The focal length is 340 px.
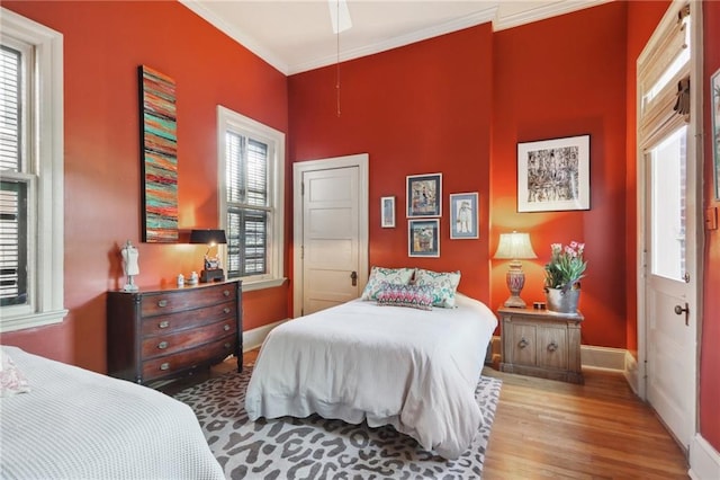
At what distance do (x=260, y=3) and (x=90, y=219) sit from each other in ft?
8.25

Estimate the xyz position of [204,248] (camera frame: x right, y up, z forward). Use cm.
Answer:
(-160, -9, 347)

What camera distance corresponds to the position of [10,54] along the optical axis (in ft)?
7.24

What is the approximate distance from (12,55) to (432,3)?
11.1 ft

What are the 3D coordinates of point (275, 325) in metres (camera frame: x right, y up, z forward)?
(-1.09, -1.09, 4.36)

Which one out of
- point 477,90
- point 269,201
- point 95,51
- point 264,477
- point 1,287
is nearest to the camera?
point 264,477

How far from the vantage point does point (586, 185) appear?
3.38 m

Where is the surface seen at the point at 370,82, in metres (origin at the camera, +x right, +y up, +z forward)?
(0.13, 1.90, 4.11)

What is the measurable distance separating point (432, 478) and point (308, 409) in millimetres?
909

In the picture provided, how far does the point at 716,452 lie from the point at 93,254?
3.93 meters

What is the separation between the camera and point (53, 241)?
231 cm

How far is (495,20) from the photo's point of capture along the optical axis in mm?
3568

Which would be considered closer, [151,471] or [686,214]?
[151,471]

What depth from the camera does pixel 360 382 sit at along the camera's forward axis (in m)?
2.16

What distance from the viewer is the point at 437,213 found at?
376cm

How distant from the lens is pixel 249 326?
3.99 m

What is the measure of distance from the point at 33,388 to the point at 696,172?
3.20 meters

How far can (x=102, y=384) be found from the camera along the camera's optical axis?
123 cm

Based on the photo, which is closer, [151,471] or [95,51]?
[151,471]

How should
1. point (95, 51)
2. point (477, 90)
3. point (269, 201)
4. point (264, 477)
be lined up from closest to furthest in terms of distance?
1. point (264, 477)
2. point (95, 51)
3. point (477, 90)
4. point (269, 201)

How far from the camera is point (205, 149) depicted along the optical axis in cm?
346

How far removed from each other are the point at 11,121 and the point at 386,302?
119 inches

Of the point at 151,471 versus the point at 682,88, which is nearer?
the point at 151,471
